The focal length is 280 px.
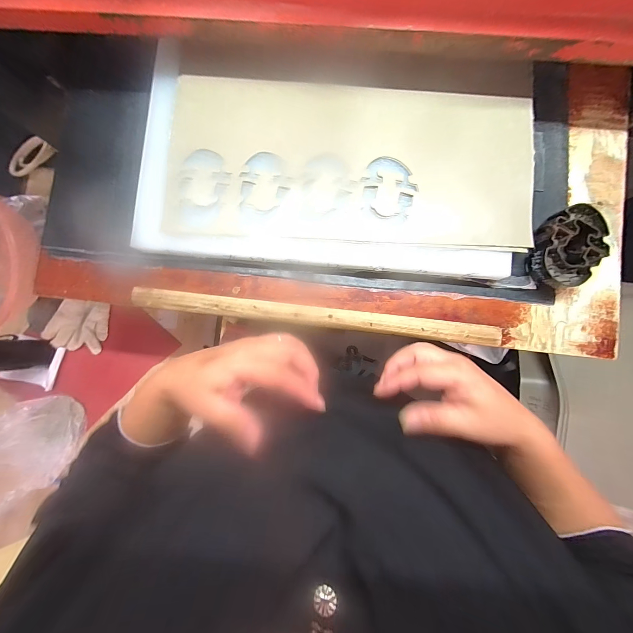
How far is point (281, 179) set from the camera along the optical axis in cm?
45.1

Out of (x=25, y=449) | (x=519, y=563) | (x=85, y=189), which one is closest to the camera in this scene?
(x=519, y=563)

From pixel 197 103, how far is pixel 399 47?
0.318 metres

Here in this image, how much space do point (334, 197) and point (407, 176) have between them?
11.8cm

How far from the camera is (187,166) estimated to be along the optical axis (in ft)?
1.485

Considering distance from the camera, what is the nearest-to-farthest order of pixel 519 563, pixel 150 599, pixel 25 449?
1. pixel 150 599
2. pixel 519 563
3. pixel 25 449

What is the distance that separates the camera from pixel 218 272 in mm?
482

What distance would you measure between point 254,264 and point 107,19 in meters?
0.392

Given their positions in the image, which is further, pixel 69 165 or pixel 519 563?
pixel 69 165

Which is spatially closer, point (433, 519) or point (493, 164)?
point (433, 519)

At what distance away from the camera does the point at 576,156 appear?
0.482 metres

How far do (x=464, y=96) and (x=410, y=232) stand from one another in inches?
9.53

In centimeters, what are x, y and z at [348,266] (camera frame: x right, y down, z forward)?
(5.1, -8.1, 45.3)

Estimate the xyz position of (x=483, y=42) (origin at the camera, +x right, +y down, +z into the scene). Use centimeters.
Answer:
(22.3, -36.7, 37.7)

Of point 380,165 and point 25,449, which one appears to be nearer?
point 380,165

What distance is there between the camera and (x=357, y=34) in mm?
390

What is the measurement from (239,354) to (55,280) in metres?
0.487

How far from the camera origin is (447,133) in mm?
446

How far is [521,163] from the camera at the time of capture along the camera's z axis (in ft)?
1.443

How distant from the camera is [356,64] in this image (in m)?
0.431

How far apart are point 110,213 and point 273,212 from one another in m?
0.302

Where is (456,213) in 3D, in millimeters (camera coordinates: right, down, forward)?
(219, -161, 441)

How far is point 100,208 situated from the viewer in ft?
1.651
